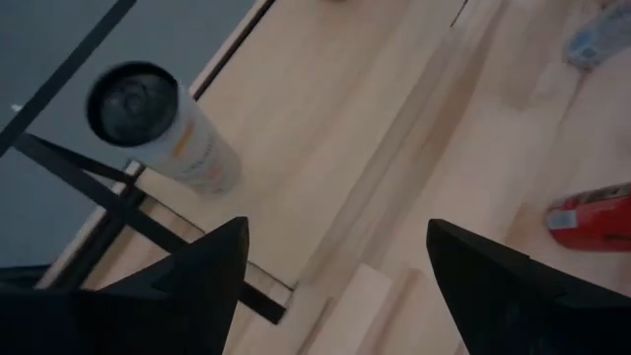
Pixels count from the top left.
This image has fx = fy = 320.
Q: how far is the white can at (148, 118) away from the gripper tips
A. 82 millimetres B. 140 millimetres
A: B. 140 millimetres
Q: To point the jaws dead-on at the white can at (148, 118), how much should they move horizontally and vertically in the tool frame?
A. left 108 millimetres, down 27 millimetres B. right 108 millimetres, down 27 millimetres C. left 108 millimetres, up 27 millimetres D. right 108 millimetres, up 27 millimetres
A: C. left 108 millimetres, up 27 millimetres
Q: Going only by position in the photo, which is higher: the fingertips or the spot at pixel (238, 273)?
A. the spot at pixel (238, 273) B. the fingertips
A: B. the fingertips
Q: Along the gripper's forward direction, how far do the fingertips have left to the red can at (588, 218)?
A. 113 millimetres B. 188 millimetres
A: B. 188 millimetres
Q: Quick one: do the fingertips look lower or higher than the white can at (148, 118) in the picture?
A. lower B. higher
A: A. lower
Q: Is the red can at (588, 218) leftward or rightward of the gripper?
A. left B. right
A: B. right
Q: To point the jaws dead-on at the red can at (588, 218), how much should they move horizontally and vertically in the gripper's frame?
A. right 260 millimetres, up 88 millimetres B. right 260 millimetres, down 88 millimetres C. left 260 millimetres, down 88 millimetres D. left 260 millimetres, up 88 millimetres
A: B. right 260 millimetres, down 88 millimetres
